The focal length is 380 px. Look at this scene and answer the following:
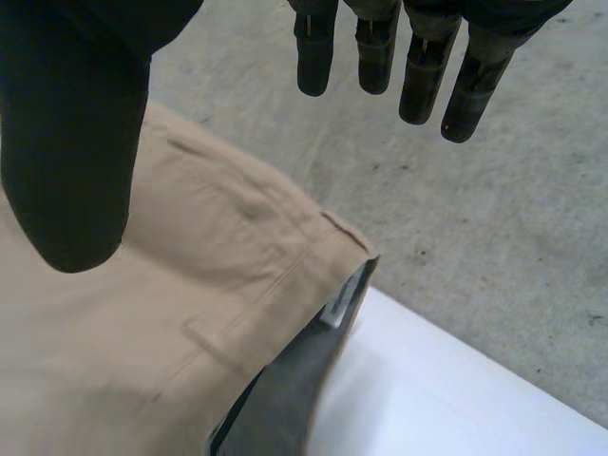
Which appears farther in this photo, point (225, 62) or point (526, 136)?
point (225, 62)

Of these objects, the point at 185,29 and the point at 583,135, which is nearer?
the point at 583,135

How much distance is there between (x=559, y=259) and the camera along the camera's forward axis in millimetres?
439

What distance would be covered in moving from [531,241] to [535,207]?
0.042 metres

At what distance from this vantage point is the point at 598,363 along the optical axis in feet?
1.409

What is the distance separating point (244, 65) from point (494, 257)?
473 millimetres

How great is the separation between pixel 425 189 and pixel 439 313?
0.168 metres

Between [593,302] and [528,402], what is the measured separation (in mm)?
139

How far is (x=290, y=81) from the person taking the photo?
0.576 meters

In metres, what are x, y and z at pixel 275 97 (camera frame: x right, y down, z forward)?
(-0.040, -0.201, 0.589)

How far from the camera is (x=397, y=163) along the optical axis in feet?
1.685

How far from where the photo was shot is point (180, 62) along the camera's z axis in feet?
2.181

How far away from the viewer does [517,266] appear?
1.505 feet

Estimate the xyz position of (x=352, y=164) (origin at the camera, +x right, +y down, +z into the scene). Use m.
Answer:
(0.075, -0.087, 0.541)

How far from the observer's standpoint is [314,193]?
1.870ft

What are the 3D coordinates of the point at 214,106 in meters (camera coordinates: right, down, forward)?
(-0.148, -0.202, 0.640)

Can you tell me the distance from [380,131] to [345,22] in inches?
6.59

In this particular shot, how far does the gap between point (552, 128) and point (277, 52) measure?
39.4 centimetres

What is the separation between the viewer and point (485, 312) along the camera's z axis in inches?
18.78

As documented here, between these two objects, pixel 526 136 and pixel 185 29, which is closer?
pixel 526 136

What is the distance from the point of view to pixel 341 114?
1.785 feet
